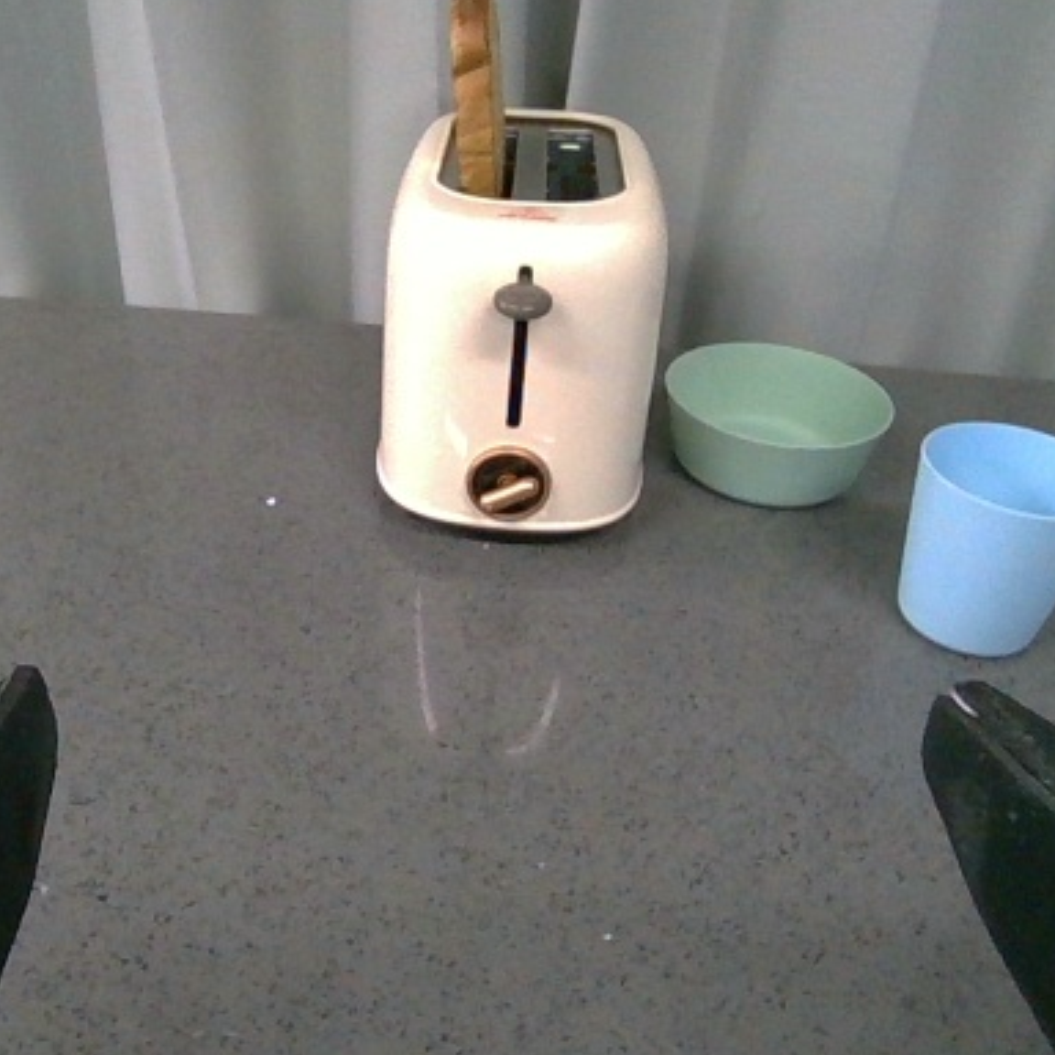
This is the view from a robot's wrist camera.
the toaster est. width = 122 mm.
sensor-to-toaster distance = 451 mm.
